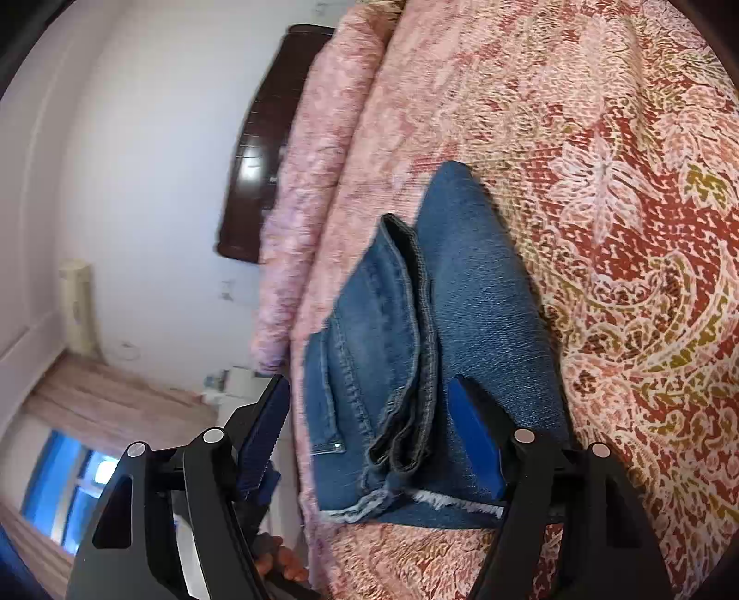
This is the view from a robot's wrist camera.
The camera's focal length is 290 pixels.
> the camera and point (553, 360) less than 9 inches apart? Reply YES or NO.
YES.
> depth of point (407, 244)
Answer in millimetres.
177 millimetres.
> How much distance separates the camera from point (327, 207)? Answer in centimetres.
78.0 centimetres.
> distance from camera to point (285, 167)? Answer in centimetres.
135.2 centimetres.
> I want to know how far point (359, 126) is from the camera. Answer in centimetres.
64.5 centimetres.
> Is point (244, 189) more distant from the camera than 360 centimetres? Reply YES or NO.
NO.
